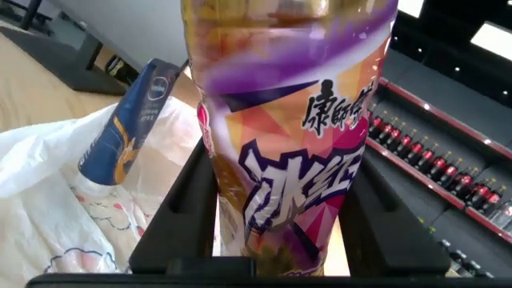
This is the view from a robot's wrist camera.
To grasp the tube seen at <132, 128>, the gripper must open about 2 in.
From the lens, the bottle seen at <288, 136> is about 3 in away.
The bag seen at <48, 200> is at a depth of 11 in.
